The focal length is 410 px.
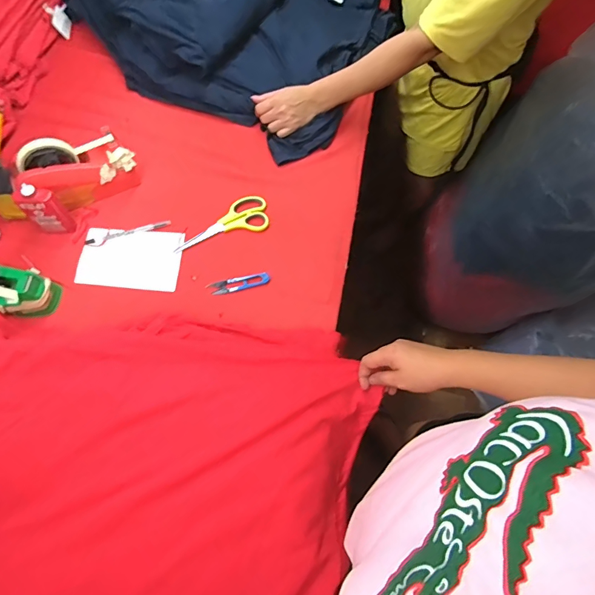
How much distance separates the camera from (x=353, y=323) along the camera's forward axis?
1692mm

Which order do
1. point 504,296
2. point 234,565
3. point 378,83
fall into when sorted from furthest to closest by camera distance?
point 504,296 → point 378,83 → point 234,565

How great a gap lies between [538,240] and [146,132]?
89.2cm

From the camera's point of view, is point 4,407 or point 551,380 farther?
point 4,407

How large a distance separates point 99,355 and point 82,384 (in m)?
0.05

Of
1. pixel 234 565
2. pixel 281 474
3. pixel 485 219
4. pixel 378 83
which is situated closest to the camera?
pixel 234 565

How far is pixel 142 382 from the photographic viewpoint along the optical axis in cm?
58.7

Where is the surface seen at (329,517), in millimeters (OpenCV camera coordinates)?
(46, 312, 587)

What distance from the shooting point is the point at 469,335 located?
1544mm

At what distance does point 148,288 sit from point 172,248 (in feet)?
0.28

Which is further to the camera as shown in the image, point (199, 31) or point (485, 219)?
point (485, 219)

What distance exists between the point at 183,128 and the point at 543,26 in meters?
1.35

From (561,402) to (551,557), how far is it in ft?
0.41

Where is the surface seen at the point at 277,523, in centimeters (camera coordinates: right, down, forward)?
(-2.7, 30.3, 55.4)

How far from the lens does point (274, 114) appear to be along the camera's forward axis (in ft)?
2.63

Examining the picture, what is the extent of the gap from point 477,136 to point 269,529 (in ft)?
3.38

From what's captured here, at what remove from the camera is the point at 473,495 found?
289 mm

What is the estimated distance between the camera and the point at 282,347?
2.165 ft

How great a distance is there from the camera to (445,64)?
35.31 inches

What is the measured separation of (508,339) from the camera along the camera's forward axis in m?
1.43

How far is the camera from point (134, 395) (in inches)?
22.68

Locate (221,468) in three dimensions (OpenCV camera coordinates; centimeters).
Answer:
(-10.4, 23.4, 56.7)

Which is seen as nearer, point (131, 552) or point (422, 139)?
point (131, 552)
